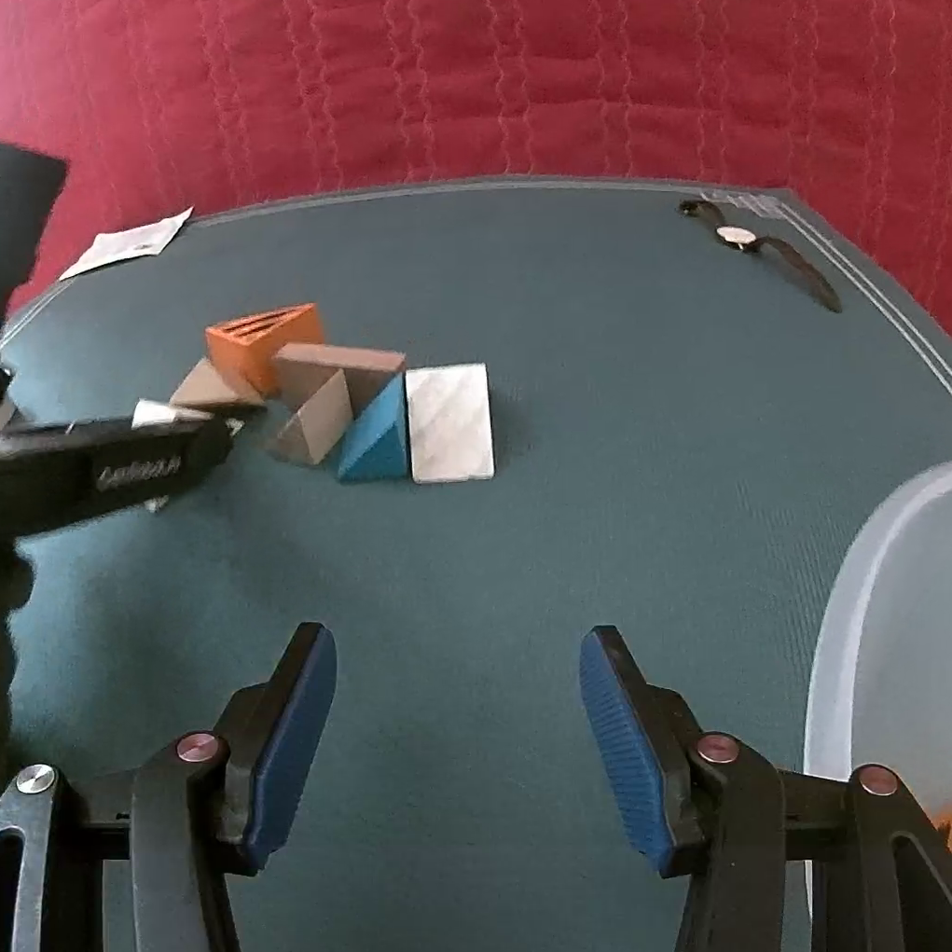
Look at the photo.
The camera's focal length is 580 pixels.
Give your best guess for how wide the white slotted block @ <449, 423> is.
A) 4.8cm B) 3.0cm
B
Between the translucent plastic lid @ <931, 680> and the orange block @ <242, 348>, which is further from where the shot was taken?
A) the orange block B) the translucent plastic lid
A
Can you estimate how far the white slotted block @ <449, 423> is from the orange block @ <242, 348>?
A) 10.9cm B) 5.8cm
A
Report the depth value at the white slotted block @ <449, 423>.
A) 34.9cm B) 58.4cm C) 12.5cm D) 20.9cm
D
